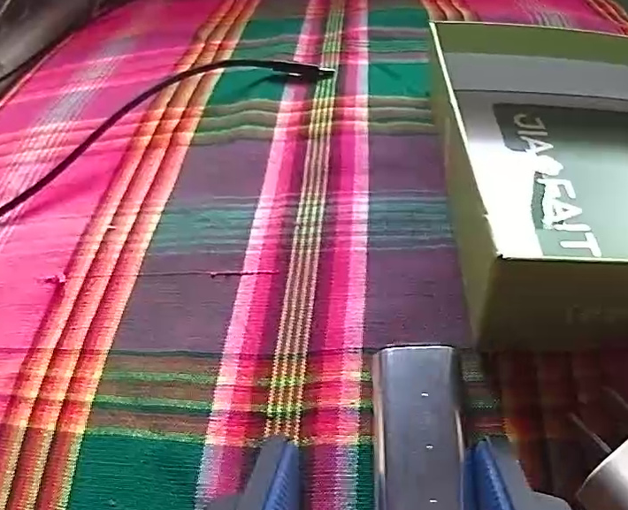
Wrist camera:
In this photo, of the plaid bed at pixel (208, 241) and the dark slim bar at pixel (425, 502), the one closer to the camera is the dark slim bar.
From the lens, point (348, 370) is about 141 mm away.
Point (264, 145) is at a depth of 220 mm.
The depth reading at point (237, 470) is 125 mm.
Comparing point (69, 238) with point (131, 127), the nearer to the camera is point (69, 238).
